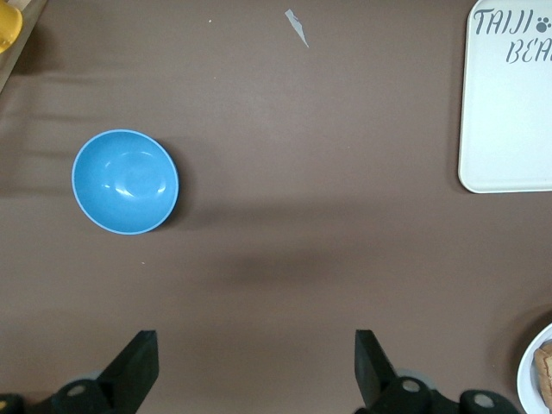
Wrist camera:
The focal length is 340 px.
Measure how far the surface at (410, 271) and the surface at (381, 255) are from each other. In centimetres, please. No need to be exact. Leave out the unit.
5
How far into the scene is the surface at (410, 271), counting from the camera in centimetres? No need to be exact. Leave out the unit.
51
What's the as-the-crow-flies distance from the surface at (286, 33) to the surface at (511, 304) in centimetres? No need to be exact. Leave out the unit.
53
i need the depth for the surface at (381, 255)
In centimetres, please. No need to be exact. Leave out the unit.
50
The surface at (257, 402) to the surface at (512, 178), how far in centimetres? No need to be exact. Leave out the unit.
52
How far from the camera would you say the surface at (257, 402) is in centimetres? No need to be exact. Leave out the unit.
54
